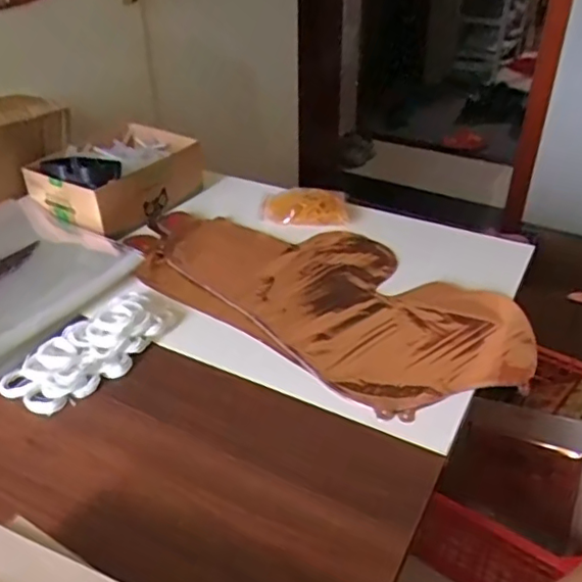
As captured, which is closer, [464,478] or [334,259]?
[334,259]

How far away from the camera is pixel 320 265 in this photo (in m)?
0.666

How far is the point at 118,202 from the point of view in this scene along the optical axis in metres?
0.684

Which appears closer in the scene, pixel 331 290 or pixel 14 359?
pixel 14 359

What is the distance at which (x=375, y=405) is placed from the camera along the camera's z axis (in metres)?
0.487

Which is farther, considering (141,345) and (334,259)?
(334,259)

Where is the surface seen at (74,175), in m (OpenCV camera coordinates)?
(-0.236, -0.126, 0.652)

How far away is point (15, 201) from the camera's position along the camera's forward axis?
0.717 m

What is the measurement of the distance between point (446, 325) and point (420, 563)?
0.404 m

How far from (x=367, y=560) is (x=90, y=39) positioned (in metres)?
0.795

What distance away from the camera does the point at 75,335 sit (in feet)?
1.766

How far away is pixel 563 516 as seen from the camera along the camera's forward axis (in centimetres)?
78.0

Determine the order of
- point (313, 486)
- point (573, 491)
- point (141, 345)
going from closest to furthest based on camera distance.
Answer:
point (313, 486)
point (141, 345)
point (573, 491)

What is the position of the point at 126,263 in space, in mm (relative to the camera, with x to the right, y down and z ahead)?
(-172, -28, 627)

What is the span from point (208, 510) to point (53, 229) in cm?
45.6

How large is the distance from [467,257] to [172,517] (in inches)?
20.18

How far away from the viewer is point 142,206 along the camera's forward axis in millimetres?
729

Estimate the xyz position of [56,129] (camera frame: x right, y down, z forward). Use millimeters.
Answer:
(-282, -195, 721)

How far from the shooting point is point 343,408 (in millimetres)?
487

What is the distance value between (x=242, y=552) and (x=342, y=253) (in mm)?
370

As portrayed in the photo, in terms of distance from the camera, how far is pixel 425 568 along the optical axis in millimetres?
809

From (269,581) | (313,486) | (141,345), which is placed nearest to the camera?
(269,581)
